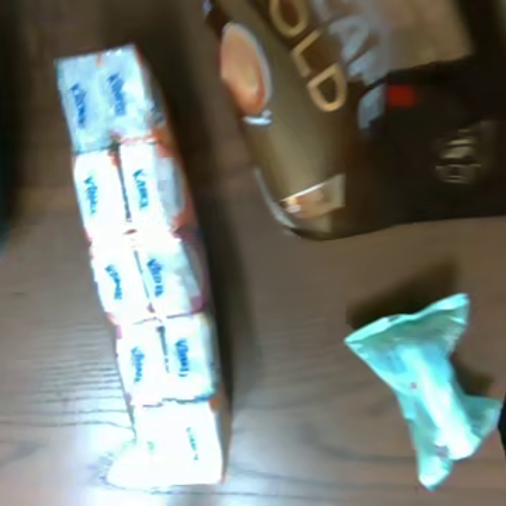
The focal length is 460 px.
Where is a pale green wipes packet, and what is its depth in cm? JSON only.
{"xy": [404, 345], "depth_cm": 31.4}
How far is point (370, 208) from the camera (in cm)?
20.3
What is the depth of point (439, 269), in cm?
34.6
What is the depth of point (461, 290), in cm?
34.8
